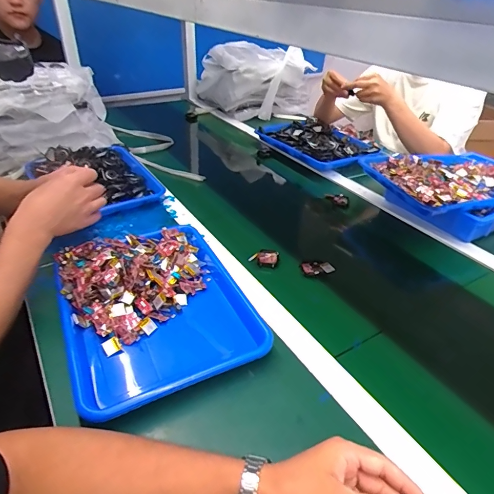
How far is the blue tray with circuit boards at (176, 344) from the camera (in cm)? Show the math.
Edges: (75, 406), (269, 326)
Actual span ≈ 31.8 cm
Span in the image = √((269 - 75)² + (406 - 326)²) = 210 px
Focal length ≈ 380 px
Distance = focal length × actual span / span in the image = 380 × 31.8 / 210 = 57.5 cm
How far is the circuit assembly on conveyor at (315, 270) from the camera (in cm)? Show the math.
Edges: (300, 269), (335, 269)
Actual span ≈ 6.2 cm
Span in the image = 335 - 300 = 35 px
Distance = focal length × actual span / span in the image = 380 × 6.2 / 35 = 67.3 cm
